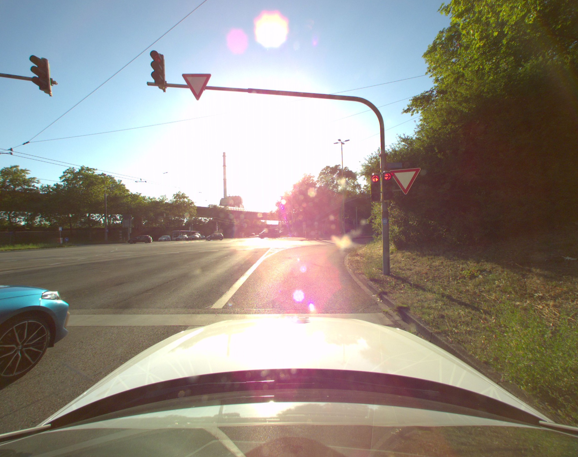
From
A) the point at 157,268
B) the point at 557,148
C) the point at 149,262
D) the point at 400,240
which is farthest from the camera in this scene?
the point at 149,262

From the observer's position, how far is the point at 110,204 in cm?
5751

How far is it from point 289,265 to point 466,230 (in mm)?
6360

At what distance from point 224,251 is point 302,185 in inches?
2528

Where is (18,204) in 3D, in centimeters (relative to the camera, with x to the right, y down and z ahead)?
(-5937, -510, 4975)

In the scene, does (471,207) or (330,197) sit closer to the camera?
(471,207)

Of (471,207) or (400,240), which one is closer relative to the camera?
(471,207)

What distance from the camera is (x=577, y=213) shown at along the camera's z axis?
5873mm

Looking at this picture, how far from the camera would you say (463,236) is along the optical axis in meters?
7.22

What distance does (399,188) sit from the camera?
6.91m

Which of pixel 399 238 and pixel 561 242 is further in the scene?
pixel 399 238

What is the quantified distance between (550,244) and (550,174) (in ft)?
6.99

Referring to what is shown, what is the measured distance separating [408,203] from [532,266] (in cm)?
537

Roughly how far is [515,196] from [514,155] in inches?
54.2

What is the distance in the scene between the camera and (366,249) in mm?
13809

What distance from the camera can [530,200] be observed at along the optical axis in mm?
6421

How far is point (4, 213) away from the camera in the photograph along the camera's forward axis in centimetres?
4746

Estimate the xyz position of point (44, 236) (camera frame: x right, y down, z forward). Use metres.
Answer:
(-66.40, 2.16, 61.61)

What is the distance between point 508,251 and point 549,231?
3.84 feet

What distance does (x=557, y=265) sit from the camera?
4457mm

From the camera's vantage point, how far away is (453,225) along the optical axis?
23.1ft

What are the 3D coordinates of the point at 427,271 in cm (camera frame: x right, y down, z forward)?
(397, 121, 660)

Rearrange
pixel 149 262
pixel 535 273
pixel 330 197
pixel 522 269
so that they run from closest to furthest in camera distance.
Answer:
pixel 535 273, pixel 522 269, pixel 149 262, pixel 330 197
